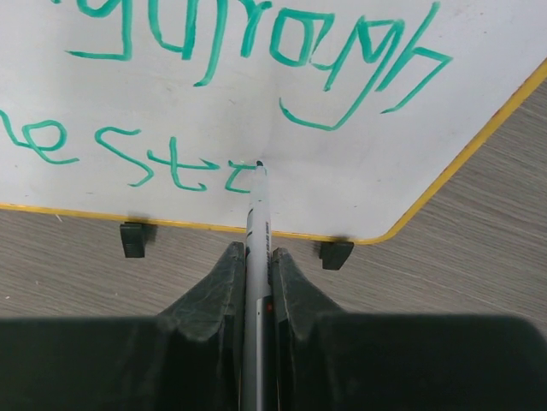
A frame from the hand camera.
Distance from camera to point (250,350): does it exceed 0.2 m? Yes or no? no
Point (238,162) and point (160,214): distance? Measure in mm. 77
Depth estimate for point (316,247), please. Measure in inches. 11.3
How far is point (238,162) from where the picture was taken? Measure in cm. 19.2
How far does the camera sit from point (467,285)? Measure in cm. 31.2
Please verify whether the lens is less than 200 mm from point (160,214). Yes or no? no
